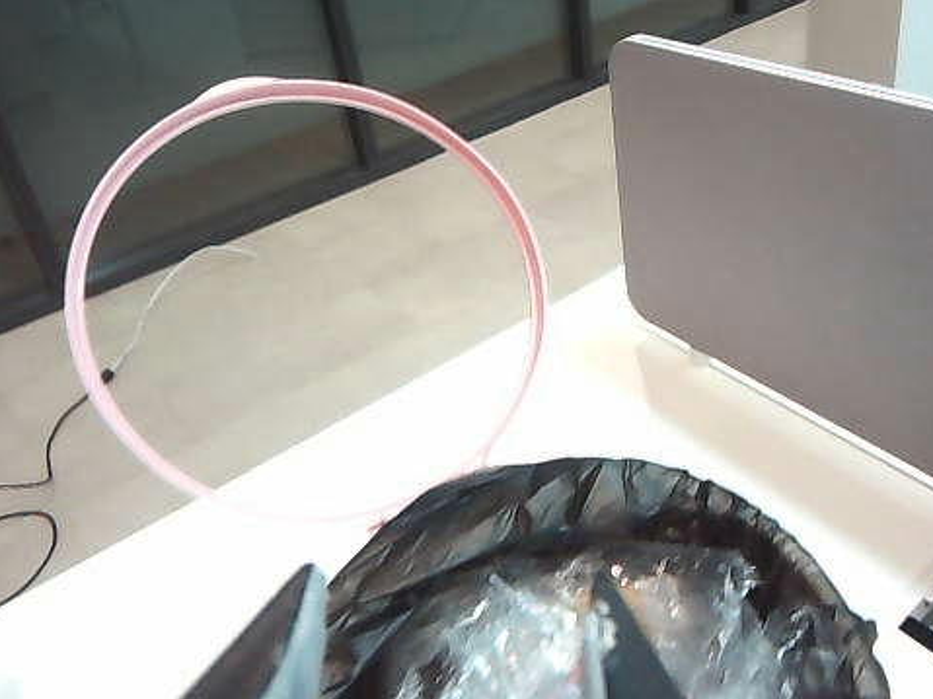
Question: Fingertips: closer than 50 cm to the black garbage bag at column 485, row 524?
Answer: Yes

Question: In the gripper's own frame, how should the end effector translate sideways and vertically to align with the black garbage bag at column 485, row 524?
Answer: Left by 1.7 cm; down by 24.1 cm

